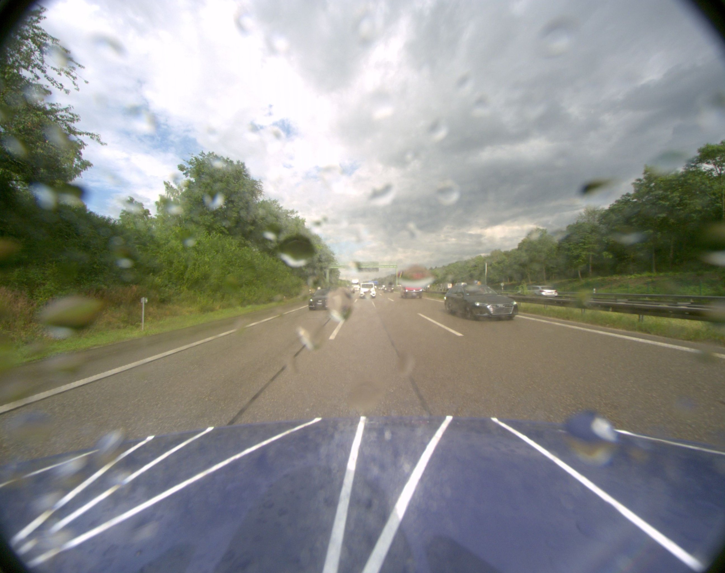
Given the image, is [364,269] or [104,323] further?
[364,269]

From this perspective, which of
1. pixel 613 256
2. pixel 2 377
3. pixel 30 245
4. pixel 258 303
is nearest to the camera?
pixel 2 377

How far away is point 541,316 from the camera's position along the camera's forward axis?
11.0 metres

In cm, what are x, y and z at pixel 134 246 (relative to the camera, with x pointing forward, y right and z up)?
(1636, -1477, 272)

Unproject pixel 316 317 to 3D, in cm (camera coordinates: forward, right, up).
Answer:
(1420, -264, -155)

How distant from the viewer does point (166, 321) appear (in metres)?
13.5

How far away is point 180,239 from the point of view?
21763 mm

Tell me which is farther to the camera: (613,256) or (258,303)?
(613,256)

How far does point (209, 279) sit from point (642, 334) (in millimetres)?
23467

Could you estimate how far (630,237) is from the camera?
145 ft

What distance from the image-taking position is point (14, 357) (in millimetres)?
7469

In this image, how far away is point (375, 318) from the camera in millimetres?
12683

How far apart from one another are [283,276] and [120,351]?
30388 mm

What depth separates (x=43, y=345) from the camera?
27.7ft

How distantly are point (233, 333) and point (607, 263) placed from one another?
90162 millimetres

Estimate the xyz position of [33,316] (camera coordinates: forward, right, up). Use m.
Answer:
(9.15, -11.87, -0.98)

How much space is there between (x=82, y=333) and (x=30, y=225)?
7.26 meters

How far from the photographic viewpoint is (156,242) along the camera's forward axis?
18209 mm

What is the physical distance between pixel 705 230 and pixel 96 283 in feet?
227

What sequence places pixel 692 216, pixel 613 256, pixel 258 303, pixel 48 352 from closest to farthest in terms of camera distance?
pixel 48 352 < pixel 258 303 < pixel 692 216 < pixel 613 256

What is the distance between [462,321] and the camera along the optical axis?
1091 cm

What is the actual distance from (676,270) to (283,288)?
196ft
